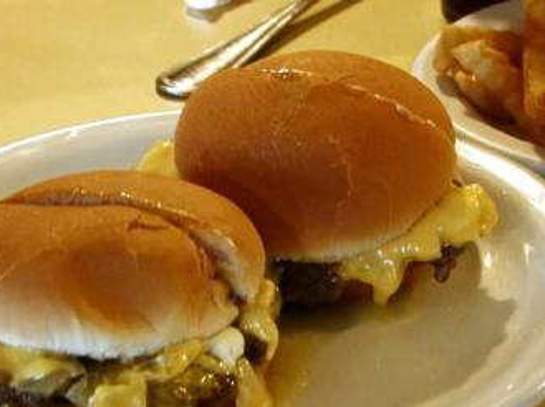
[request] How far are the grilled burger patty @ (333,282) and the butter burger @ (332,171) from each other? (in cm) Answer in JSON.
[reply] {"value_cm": 4.2}
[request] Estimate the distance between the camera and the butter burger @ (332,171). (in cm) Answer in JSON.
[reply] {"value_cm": 56.2}
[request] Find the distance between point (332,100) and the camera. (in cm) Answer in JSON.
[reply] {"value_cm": 56.9}
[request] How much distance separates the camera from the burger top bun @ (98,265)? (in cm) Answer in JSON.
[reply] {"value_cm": 50.3}
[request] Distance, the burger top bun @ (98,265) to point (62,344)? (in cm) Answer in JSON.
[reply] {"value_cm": 2.8}
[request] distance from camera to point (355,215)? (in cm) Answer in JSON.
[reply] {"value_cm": 56.5}
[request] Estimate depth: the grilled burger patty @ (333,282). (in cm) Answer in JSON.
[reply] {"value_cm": 57.6}
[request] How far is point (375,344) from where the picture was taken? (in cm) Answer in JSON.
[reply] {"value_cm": 57.1}
